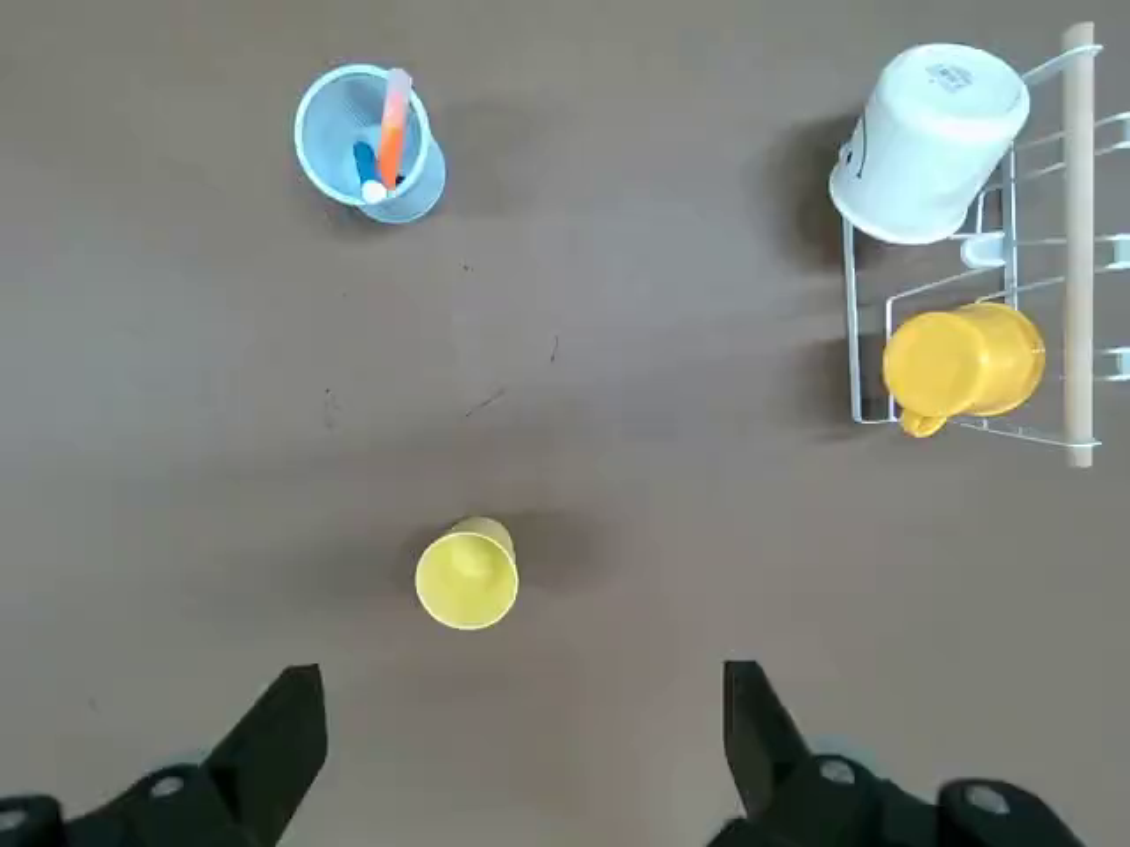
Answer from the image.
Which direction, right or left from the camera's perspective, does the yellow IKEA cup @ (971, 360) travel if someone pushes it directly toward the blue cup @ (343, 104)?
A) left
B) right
A) left
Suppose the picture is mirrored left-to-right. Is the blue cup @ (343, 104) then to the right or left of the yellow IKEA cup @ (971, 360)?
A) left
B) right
B) right
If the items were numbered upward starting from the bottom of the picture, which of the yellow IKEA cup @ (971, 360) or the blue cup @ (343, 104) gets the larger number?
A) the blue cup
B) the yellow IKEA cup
A) the blue cup
